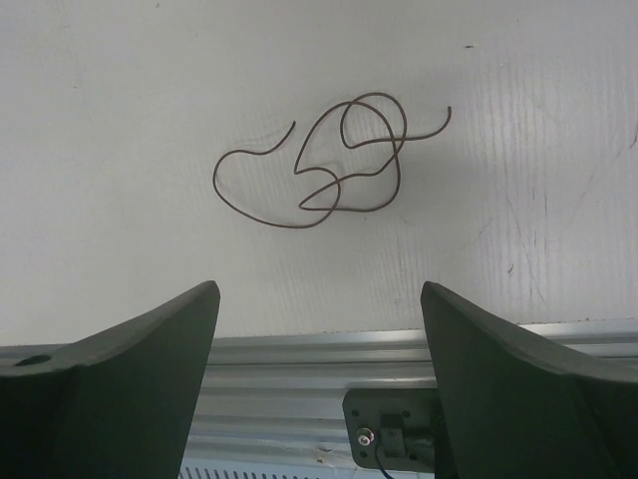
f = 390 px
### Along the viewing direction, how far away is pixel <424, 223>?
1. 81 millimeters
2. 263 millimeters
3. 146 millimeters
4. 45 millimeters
2

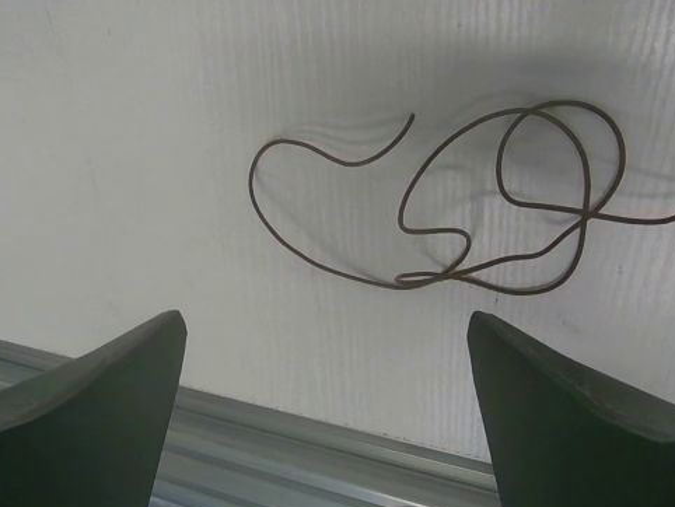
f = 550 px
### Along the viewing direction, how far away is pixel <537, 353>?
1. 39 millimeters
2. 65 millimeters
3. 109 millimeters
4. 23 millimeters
3

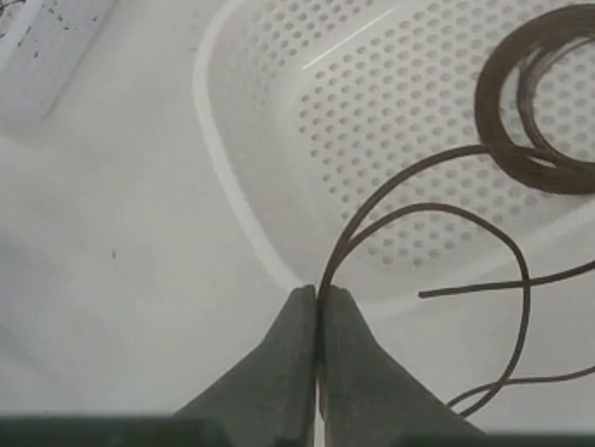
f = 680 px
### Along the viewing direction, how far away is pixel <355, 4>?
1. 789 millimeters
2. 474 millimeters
2

